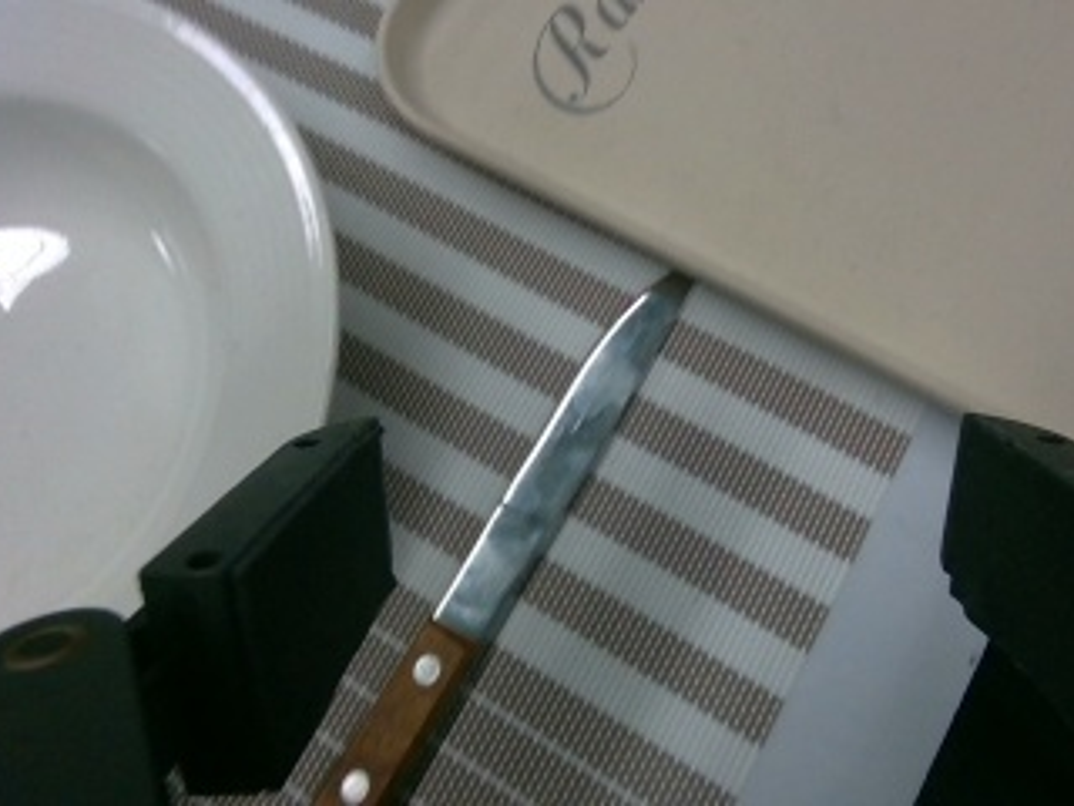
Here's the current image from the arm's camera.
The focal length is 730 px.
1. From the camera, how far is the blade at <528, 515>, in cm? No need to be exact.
18 centimetres
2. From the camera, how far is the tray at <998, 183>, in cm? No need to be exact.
19 centimetres
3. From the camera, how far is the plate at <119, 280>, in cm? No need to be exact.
20 centimetres
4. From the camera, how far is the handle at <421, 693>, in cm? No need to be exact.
16 centimetres
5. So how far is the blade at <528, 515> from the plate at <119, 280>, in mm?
129 millimetres
